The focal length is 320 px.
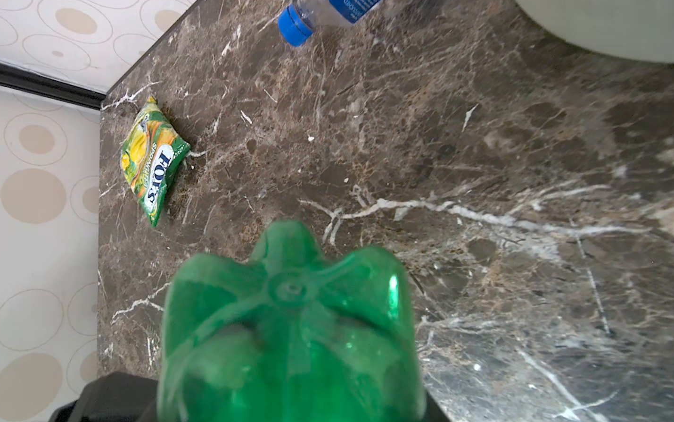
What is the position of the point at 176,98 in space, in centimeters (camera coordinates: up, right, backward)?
(16.0, -24.3, -44.6)

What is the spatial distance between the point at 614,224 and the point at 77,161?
0.85 m

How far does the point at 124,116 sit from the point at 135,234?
0.734 feet

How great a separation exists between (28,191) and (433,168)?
2.465ft

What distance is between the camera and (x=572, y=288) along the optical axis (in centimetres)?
19.8

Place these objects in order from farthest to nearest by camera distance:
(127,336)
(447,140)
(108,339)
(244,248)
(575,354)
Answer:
1. (108,339)
2. (127,336)
3. (244,248)
4. (447,140)
5. (575,354)

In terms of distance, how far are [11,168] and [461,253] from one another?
0.79 meters

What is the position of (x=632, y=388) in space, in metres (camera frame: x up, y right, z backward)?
(-0.083, 0.147, -0.185)

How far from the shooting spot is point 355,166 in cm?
27.5

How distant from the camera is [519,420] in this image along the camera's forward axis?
0.687ft

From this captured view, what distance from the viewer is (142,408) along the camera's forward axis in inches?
5.32

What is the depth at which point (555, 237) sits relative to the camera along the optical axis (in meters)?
0.20

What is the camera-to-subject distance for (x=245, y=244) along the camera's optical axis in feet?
1.14

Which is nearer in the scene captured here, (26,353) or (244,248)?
(244,248)

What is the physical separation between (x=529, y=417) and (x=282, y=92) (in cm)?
30.9

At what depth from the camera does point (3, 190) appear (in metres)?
0.52

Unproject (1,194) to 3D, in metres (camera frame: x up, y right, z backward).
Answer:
(0.029, -0.638, -0.518)

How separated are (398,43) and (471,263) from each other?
166 mm

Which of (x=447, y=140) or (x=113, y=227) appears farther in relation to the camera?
(x=113, y=227)

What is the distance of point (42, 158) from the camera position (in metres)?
0.58

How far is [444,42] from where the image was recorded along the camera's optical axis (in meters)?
0.24

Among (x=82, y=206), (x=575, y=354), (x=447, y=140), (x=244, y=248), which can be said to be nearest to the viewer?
(x=575, y=354)
